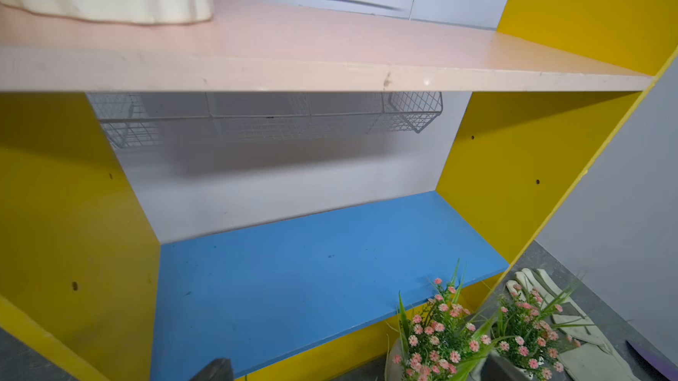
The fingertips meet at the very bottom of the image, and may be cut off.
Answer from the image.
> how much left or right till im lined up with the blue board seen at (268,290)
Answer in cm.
left: 10.8
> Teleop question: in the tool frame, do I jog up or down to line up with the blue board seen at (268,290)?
down
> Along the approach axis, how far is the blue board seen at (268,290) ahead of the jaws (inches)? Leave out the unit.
8.0
